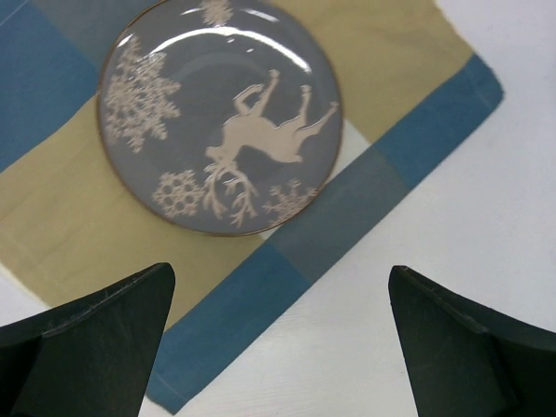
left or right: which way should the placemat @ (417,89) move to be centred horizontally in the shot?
left
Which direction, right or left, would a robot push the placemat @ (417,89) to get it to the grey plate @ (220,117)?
left
